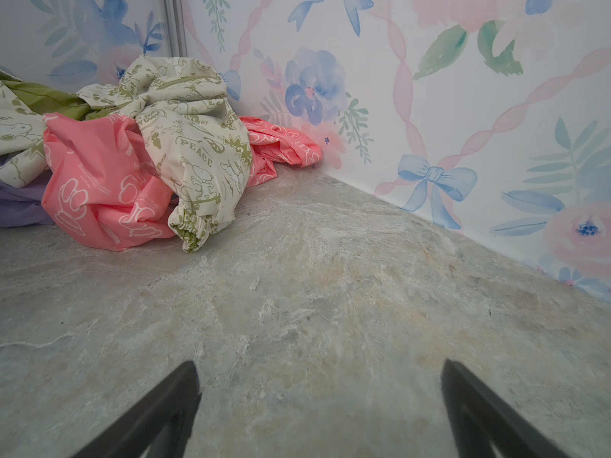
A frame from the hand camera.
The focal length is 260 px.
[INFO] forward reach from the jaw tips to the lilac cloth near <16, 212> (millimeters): 229
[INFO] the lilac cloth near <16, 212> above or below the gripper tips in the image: above
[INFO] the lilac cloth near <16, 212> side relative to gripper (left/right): left
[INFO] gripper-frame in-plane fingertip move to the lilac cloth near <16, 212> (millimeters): left: 367, then down: 35
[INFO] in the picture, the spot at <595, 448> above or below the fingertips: below
